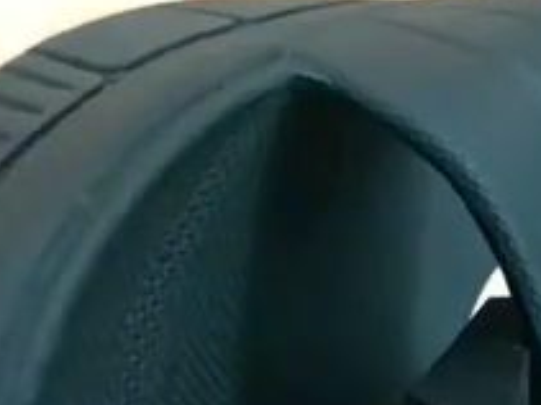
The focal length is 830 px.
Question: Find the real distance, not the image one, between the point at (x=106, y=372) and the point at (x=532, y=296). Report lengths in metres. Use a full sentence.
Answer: A straight line from the point at (x=106, y=372) to the point at (x=532, y=296) would be 0.051 m long.

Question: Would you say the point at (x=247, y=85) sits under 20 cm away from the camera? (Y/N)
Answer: Y

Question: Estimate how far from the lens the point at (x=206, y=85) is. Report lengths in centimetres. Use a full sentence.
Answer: The camera is separated from the point at (x=206, y=85) by 9.0 cm.

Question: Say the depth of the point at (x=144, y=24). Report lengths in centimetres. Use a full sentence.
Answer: Measured from the camera, the point at (x=144, y=24) is 10.0 cm away.

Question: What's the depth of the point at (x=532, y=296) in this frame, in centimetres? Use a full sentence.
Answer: In this image, the depth of the point at (x=532, y=296) is roughly 8.6 cm.

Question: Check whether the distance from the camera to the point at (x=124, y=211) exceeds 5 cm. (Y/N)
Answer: Y

